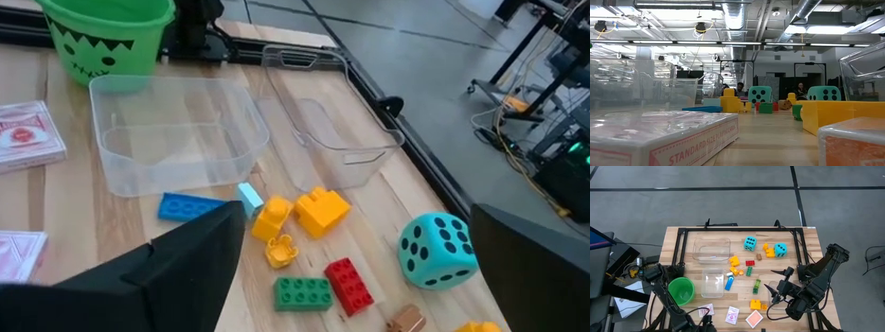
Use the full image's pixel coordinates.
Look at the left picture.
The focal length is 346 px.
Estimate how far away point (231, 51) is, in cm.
69.2
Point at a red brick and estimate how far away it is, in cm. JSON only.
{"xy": [347, 285], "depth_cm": 42.3}
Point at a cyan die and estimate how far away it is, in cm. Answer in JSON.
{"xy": [437, 251], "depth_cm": 44.4}
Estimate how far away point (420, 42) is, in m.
4.369
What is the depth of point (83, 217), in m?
0.377
